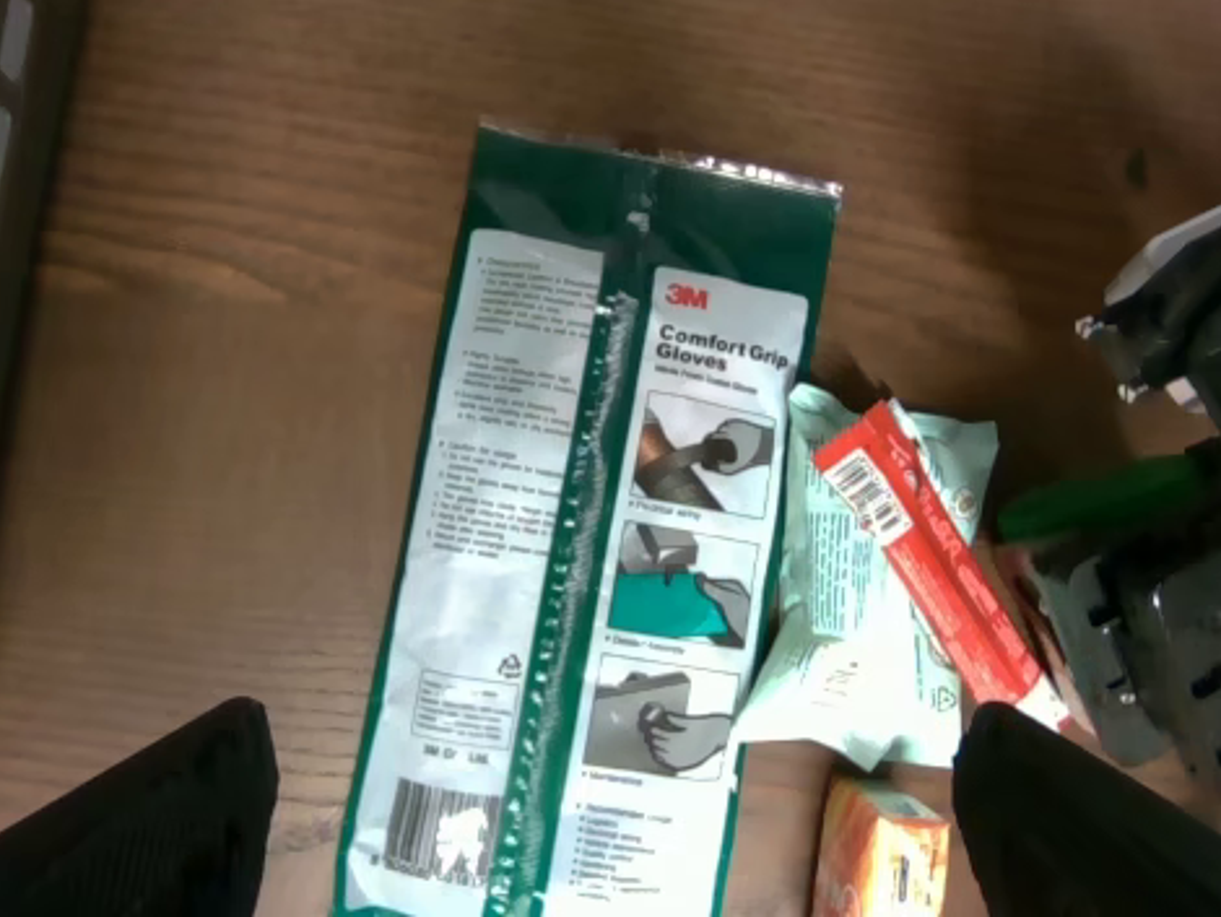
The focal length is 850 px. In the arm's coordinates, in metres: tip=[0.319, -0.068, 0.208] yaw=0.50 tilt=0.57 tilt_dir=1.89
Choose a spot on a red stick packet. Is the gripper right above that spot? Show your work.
Red stick packet: pixel (871, 466)
Spot straight below the gripper: (539, 606)
Error right in the picture: about 0.110 m
Error up in the picture: about 0.048 m
Picture right, in the arm's axes = (cos(yaw), sin(yaw)) = (cos(0.50), sin(0.50)) = (0.878, 0.479)
Picture up, in the arm's axes = (-sin(yaw), cos(yaw)) = (-0.479, 0.878)
Move = error right * picture right + error up * picture up = 0.110 * (0.878, 0.479) + 0.048 * (-0.479, 0.878) = (0.074, 0.095) m
New position = tip + move = (0.319, -0.068) + (0.074, 0.095) = (0.393, 0.027) m
Distance to move = sqrt(0.074^2 + 0.095^2) = 0.120 m
Lined up (within 0.02 m)? 0.120 >= 0.02, so no
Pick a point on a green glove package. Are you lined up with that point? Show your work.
Green glove package: pixel (541, 801)
Spot straight below the gripper: (539, 606)
Error right in the picture: about 0.002 m
Error up in the picture: about -0.066 m
Picture right, in the arm's axes = (cos(yaw), sin(yaw)) = (cos(0.50), sin(0.50)) = (0.878, 0.479)
Picture up, in the arm's axes = (-sin(yaw), cos(yaw)) = (-0.479, 0.878)
Move = error right * picture right + error up * picture up = 0.002 * (0.878, 0.479) + (-0.066) * (-0.479, 0.878) = (0.033, -0.057) m
New position = tip + move = (0.319, -0.068) + (0.033, -0.057) = (0.352, -0.125) m
Distance to move = sqrt(0.033^2 + (-0.057)^2) = 0.066 m
Lined up (within 0.02 m)? 0.066 >= 0.02, so no
